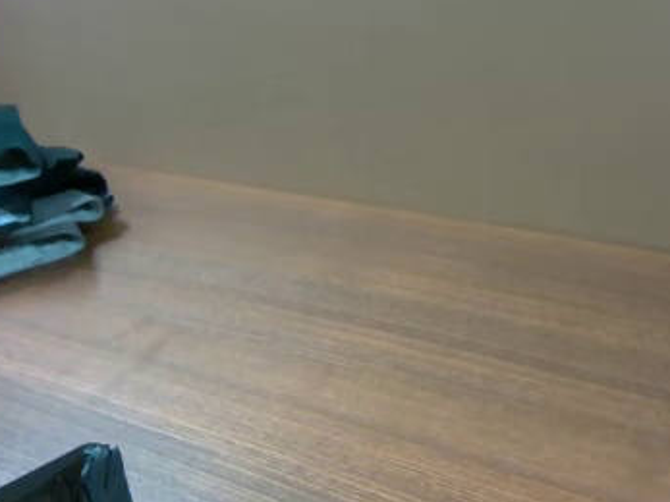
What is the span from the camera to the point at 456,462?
342mm

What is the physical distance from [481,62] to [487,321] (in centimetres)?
25.0

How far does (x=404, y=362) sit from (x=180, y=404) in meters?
0.15

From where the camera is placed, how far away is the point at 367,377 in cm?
41.8

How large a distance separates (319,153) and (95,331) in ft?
1.03

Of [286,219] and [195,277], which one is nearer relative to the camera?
[195,277]

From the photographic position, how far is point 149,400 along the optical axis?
416 millimetres

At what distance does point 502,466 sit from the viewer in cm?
33.8

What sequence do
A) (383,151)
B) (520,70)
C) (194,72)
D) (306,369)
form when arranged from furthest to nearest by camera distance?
(194,72) > (383,151) > (520,70) > (306,369)

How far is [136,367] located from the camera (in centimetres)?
44.8

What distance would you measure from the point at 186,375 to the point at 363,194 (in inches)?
13.00

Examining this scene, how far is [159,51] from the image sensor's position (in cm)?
75.9

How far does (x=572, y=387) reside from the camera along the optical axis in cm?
39.1

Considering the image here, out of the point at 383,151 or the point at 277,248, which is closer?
the point at 277,248

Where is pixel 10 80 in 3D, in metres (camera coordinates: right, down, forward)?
(-0.440, -0.235, 0.917)

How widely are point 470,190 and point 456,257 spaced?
96 mm

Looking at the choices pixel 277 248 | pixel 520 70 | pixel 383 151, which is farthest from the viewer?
pixel 383 151

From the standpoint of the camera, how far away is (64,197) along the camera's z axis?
0.63m

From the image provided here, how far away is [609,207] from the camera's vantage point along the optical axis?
0.56 m

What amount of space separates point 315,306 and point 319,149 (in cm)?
25.3

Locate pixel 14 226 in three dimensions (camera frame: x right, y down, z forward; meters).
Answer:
(-0.269, -0.021, 0.569)

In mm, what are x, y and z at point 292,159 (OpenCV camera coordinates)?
(-46, -105, 730)

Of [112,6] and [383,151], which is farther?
[112,6]
